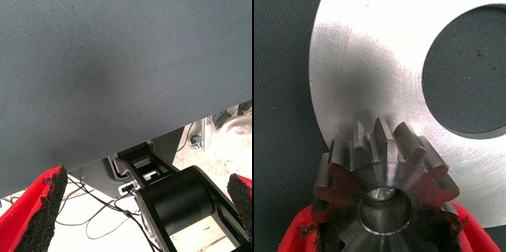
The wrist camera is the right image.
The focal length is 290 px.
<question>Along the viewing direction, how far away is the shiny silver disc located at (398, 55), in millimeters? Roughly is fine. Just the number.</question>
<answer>109</answer>
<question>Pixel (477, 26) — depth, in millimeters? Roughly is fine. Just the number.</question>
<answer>113</answer>
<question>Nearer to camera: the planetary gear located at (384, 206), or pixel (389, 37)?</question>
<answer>planetary gear located at (384, 206)</answer>
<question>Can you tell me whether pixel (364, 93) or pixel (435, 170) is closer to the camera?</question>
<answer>pixel (435, 170)</answer>
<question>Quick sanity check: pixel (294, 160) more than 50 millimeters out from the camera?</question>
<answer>Yes.</answer>
